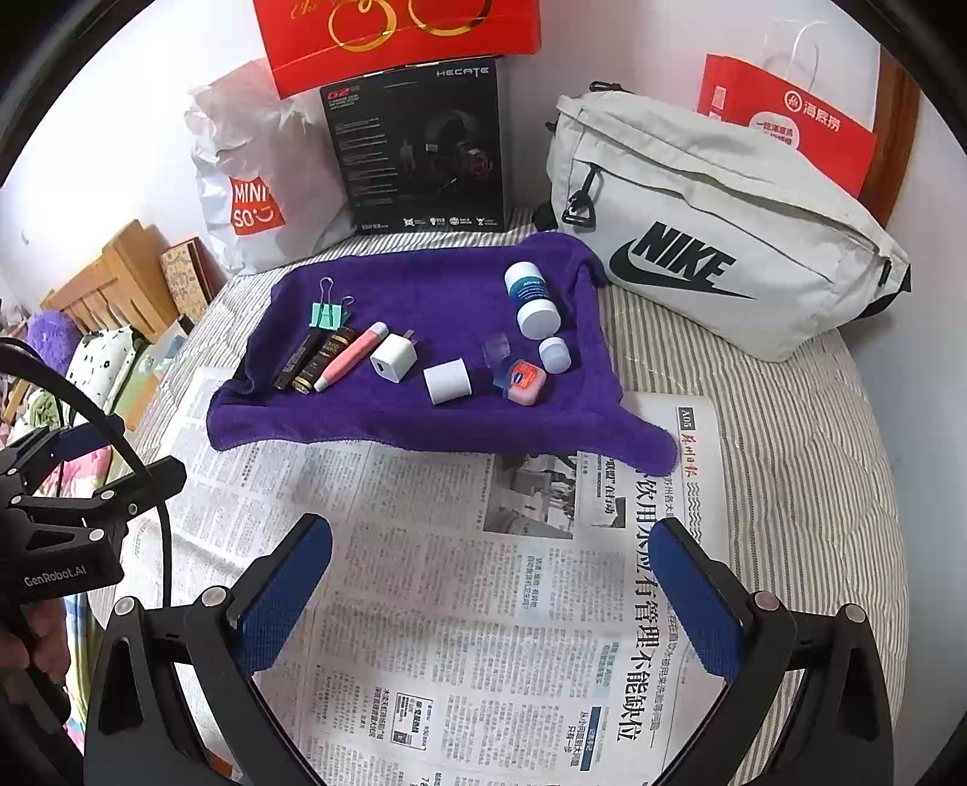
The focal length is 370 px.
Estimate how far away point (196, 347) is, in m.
0.380
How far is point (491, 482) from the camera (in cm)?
26.1
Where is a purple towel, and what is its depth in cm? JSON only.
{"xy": [448, 295], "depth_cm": 36.8}
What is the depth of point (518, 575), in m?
0.221
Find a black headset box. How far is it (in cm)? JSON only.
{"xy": [421, 156], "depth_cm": 36.1}
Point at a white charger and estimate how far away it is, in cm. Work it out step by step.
Position in the image: (394, 356)
Edges: (379, 375), (410, 339)
Size in the image = √((410 - 379)² + (375 - 339)²) = 48 px
Actual size ≈ 4.0 cm
Distance from the camera = focal length · actual size / size in the image = 370 · 4.0 / 48 = 30.8 cm
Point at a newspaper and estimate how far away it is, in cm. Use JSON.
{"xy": [488, 629], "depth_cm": 19.7}
